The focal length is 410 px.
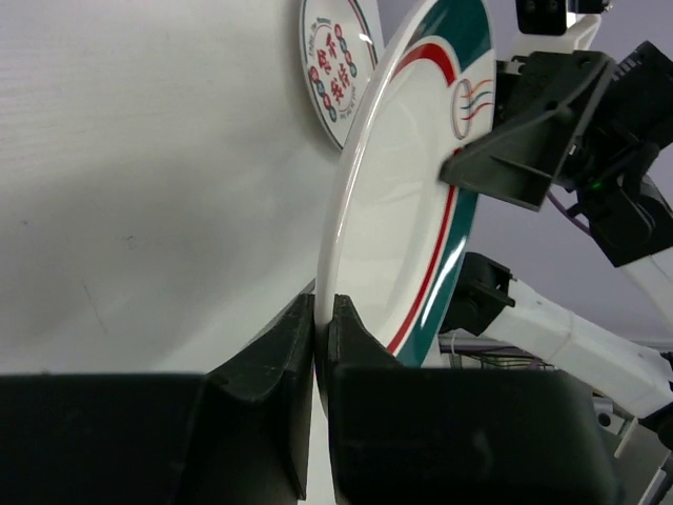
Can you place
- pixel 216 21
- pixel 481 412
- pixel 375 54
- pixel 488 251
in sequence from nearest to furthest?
pixel 481 412 < pixel 216 21 < pixel 375 54 < pixel 488 251

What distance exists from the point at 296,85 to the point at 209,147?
14.7cm

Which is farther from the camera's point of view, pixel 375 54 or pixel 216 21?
pixel 375 54

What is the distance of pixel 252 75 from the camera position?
1.124 feet

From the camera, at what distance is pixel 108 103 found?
227 millimetres

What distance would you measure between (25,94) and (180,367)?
0.567 ft

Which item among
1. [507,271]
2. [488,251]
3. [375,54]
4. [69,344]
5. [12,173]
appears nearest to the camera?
[12,173]

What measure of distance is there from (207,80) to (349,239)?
0.648 feet

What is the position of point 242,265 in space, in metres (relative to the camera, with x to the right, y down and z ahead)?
(-0.076, 0.006, 0.324)

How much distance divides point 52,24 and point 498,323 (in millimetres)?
432

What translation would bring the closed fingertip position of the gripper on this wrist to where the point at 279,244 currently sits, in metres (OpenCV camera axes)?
(-0.048, -0.028, 0.222)

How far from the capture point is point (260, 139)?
0.349m

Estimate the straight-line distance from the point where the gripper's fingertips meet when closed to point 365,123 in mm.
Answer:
64

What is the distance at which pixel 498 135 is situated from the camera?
9.27 inches

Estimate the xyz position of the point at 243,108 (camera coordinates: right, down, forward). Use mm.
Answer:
(-77, -120, 330)

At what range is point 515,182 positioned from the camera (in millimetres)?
260

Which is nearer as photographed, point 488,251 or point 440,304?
point 440,304

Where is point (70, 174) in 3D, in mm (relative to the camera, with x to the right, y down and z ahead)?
(-138, -43, 208)

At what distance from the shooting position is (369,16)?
1.902 feet

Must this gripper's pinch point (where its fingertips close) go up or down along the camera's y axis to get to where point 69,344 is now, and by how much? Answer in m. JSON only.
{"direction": "down", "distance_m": 0.027}

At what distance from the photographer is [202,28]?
0.959 feet

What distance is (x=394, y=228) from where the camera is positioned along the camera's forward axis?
0.211 meters

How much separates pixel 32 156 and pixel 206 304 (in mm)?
137

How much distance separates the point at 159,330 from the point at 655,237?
1.267 ft

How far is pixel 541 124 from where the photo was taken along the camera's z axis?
0.247m

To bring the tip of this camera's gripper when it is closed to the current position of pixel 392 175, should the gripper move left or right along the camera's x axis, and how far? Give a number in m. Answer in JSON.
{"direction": "right", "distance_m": 0.031}

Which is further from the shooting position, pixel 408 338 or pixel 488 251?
pixel 488 251
